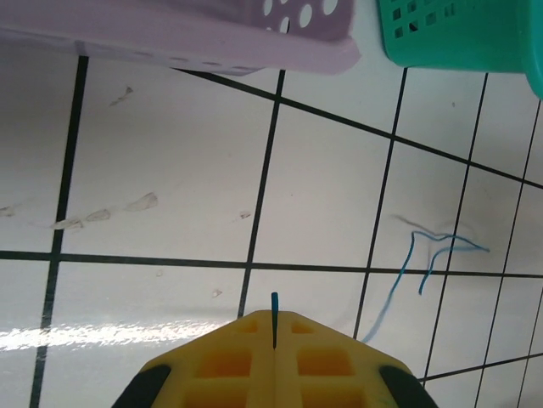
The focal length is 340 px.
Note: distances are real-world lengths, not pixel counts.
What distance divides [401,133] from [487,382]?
12.01 inches

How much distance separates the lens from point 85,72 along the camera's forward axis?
5.85 inches

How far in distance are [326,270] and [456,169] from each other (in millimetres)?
155

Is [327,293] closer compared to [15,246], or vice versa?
[15,246]

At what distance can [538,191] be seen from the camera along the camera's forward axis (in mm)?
362

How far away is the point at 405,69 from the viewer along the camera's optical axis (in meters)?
0.24

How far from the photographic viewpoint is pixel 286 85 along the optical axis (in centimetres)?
19.8

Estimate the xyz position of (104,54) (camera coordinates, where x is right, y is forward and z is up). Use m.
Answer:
(-0.074, 0.148, 0.067)

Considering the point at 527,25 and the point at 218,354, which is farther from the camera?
the point at 527,25

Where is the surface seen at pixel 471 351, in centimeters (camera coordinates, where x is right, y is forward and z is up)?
(20.5, 33.8, -14.8)

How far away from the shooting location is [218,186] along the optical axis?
0.19 meters

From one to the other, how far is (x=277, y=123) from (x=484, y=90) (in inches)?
8.37

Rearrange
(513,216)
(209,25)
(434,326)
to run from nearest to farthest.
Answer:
(209,25) → (434,326) → (513,216)

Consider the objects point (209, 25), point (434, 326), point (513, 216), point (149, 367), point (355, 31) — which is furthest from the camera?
point (513, 216)

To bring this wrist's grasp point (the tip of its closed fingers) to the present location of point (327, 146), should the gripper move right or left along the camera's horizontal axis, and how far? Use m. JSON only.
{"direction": "right", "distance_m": 0.036}

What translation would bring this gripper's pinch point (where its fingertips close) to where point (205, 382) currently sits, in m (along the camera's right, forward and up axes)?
(-0.013, -0.034, 0.003)

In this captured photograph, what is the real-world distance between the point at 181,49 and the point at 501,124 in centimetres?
33.1

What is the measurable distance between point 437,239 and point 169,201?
229 millimetres

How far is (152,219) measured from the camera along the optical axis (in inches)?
6.74

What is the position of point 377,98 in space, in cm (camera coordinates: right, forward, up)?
(7.5, 23.3, 7.5)

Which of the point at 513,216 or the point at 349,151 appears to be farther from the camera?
the point at 513,216

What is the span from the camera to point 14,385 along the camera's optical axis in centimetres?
15.1

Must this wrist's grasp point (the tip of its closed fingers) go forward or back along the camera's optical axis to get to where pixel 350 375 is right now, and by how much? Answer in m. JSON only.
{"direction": "back", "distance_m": 0.030}

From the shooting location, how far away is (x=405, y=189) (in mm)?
259

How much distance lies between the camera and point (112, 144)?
15.8cm

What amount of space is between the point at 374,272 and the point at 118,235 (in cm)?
18.2

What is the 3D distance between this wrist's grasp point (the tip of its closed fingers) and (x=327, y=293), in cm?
14.9
